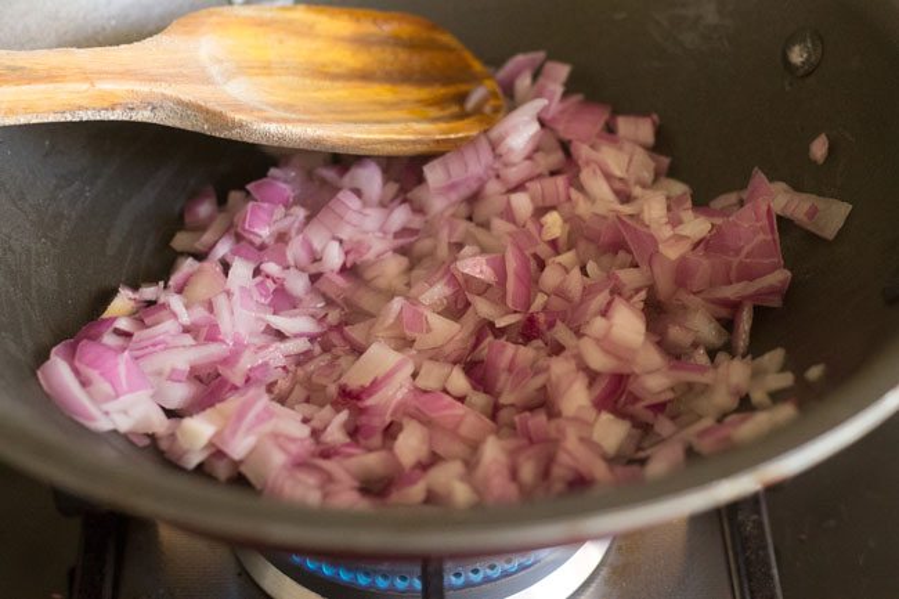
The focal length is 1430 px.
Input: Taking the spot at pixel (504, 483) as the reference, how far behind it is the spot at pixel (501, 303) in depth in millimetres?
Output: 71 millimetres
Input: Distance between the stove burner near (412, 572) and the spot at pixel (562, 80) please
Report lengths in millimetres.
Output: 190 millimetres
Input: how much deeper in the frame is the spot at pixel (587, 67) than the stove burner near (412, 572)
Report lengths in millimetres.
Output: 109 millimetres
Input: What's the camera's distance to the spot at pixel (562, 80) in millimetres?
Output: 501 millimetres
